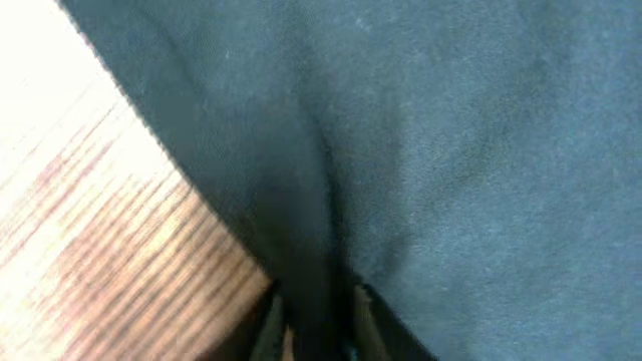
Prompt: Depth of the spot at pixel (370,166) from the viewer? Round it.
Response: 10 centimeters

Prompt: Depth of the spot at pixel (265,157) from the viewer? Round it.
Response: 9 centimeters

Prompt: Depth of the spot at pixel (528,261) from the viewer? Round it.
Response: 10 centimeters

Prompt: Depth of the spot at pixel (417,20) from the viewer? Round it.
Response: 10 centimeters

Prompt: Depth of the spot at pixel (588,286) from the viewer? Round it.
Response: 10 centimeters

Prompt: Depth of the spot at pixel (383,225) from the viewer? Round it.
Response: 9 centimeters

